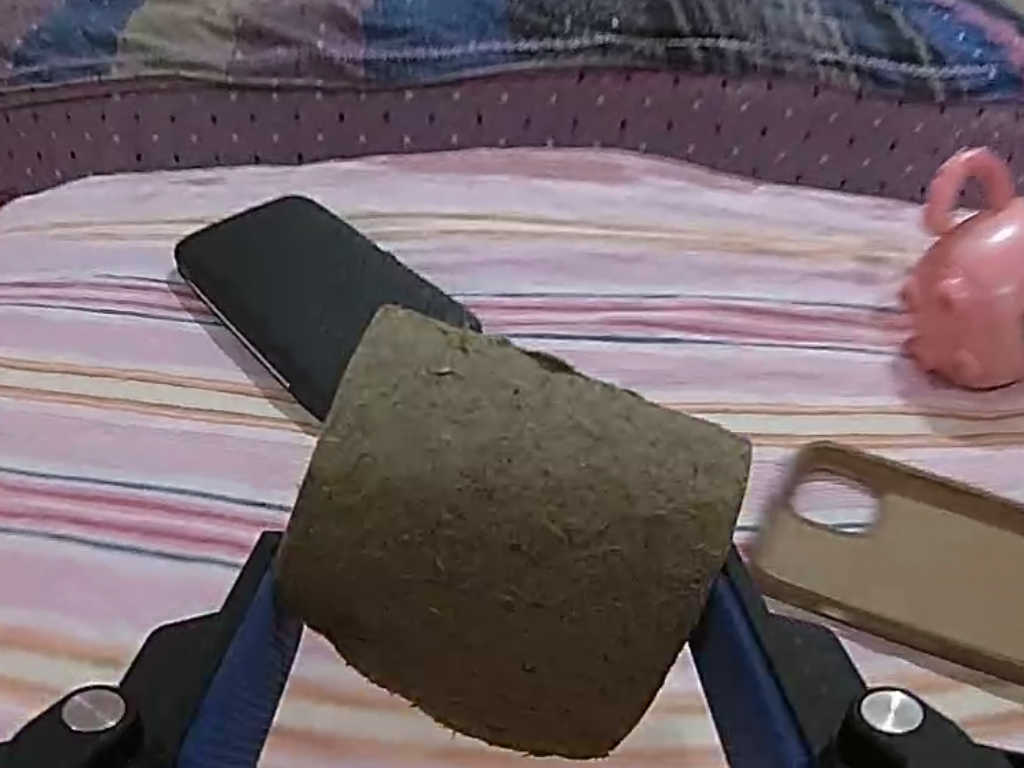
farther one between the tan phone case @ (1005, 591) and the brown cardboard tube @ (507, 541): the tan phone case
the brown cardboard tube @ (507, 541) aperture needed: 5.3 cm
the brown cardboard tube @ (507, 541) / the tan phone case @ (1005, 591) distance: 22.9 cm
